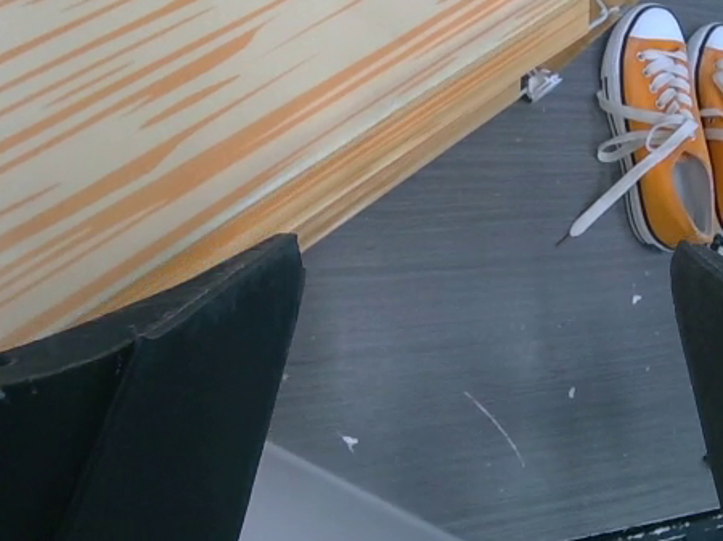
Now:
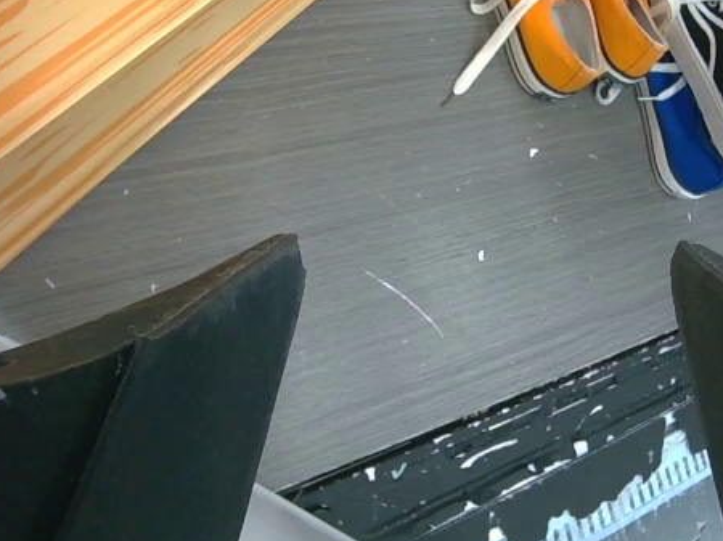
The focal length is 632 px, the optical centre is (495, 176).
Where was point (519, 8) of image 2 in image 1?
[642, 165]
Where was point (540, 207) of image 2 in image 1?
[635, 354]
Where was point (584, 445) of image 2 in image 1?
out of view
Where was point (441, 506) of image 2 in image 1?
out of view
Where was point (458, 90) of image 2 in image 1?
[574, 232]
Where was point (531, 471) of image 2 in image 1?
out of view
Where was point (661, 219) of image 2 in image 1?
out of view
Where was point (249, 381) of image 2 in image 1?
on the gripper
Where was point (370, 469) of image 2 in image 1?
out of view
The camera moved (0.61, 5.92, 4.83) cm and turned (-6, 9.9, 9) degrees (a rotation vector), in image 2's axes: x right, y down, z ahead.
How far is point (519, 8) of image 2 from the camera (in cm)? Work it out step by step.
Same point in image 1: (642, 165)
Lens distortion: small
With the camera's turn undone = (642, 165) rotated by (6, -9.9, -9) degrees = (523, 86)
Disparity in y = 86 − 8 = 78 px
Pixels from centre = 86 − 176 = -90 px
Depth = (focal length × move down − pixels from centre × move ahead) ÷ disparity = (632 × 5.92 − (-90) × 4.83) ÷ 78 = (3741.44 − (-434.7)) ÷ 78 = 4176.14 ÷ 78 = 53.5 cm
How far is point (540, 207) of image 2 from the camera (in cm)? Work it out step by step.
Same point in image 1: (635, 354)
Lens distortion: small
With the camera's turn undone = (635, 354) rotated by (6, -9.9, -9) degrees = (542, 266)
Disparity in y = 266 − 207 = 59 px
Pixels from centre = 266 − 176 = 90 px
Depth = (focal length × move down − pixels from centre × move ahead) ÷ disparity = (632 × 5.92 − 90 × 4.83) ÷ 59 = (3741.44 − 434.7) ÷ 59 = 3306.74 ÷ 59 = 56.0 cm
